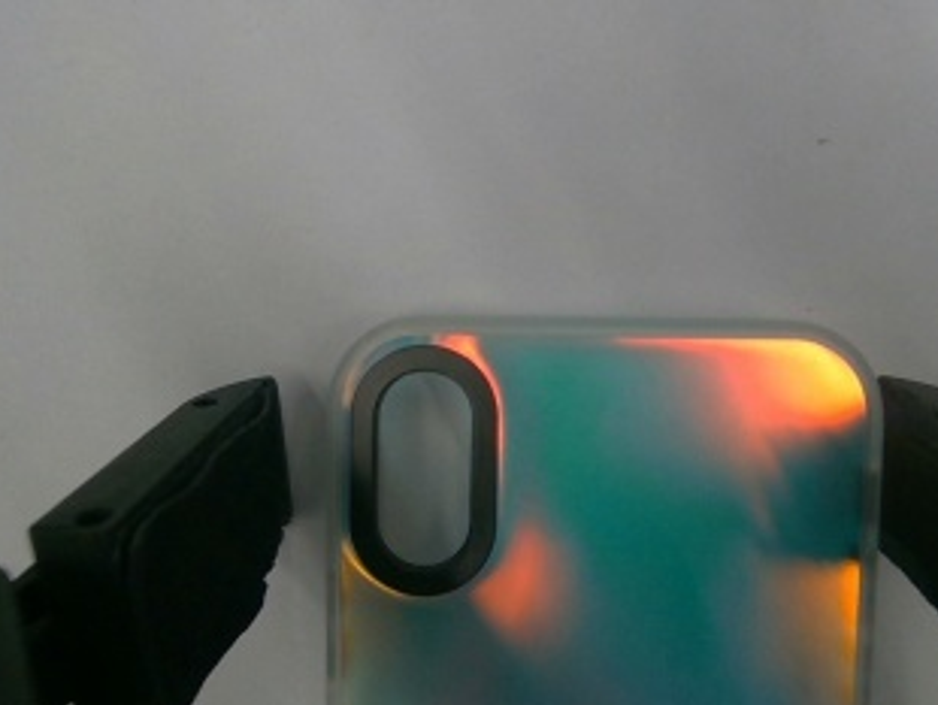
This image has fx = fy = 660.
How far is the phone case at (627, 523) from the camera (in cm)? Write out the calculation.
Real size ~ 7.2 cm
Edges: (334, 523), (872, 523)
Size in the image = 872 - 334 = 538 px
Depth = focal length * real size / size in the image = 660 * 7.2 / 538 = 8.8 cm
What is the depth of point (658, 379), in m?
0.086
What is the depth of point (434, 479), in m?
0.089
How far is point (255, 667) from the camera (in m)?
0.103
